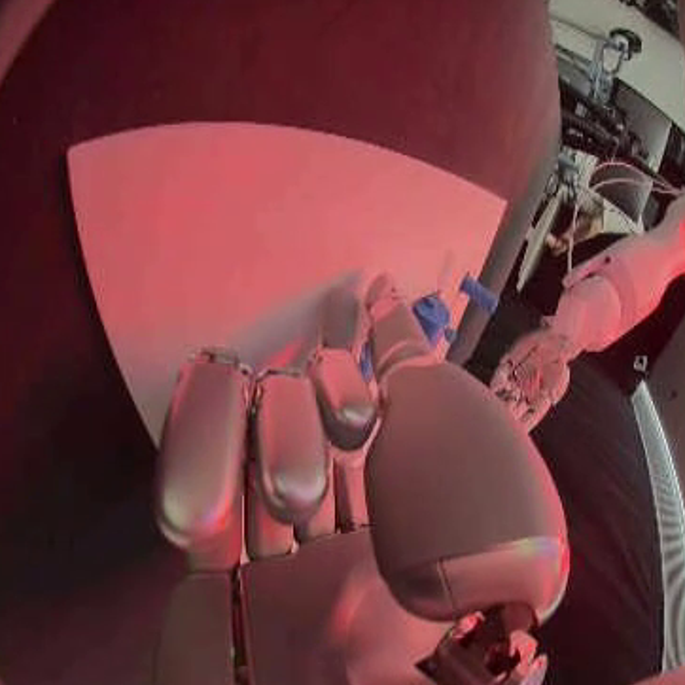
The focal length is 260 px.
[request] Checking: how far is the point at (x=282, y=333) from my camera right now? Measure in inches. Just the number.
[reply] 4.7
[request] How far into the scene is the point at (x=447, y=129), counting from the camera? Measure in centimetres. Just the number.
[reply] 13.7
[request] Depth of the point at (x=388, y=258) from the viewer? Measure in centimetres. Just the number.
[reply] 15.4
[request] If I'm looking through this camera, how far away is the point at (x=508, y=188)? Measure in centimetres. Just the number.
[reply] 26.9
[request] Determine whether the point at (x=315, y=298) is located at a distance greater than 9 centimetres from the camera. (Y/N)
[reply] Y.
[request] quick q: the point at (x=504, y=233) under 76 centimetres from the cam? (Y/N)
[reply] Y.
